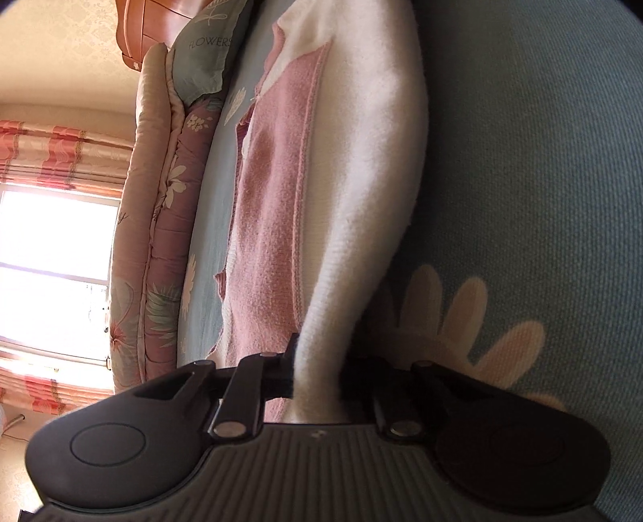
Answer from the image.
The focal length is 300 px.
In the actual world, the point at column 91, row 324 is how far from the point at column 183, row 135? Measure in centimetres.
About 210.3 cm.

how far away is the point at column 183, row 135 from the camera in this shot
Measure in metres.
0.710 m.

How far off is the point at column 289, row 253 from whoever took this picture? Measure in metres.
I'd say 0.170 m.

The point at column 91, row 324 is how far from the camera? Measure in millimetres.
Close to 1934 mm.

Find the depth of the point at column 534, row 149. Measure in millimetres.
It's 66 mm away.

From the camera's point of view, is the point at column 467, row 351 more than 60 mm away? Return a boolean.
true

